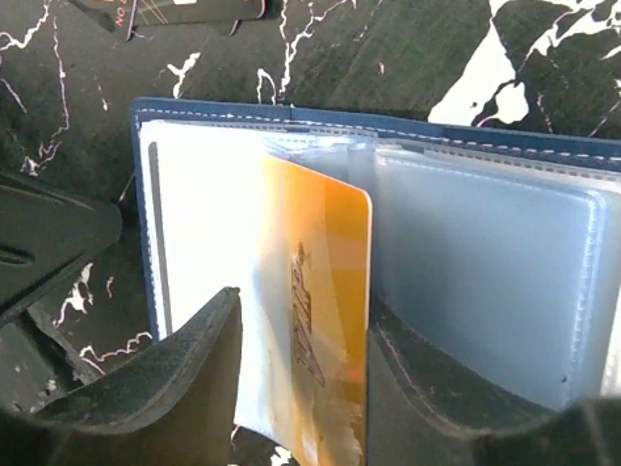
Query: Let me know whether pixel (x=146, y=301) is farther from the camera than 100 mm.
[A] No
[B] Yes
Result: B
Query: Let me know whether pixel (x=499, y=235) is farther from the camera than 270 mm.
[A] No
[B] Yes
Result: A
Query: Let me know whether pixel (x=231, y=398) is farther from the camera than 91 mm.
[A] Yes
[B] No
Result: A
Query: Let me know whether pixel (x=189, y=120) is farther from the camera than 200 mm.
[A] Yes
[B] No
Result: B
